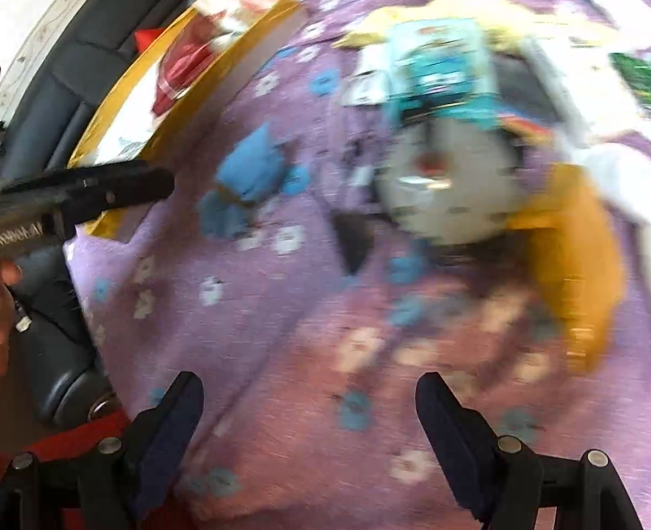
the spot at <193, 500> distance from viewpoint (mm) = 180
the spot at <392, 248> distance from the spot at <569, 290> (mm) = 95
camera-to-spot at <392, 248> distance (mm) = 177
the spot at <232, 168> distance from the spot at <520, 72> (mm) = 197
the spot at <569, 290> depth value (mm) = 99
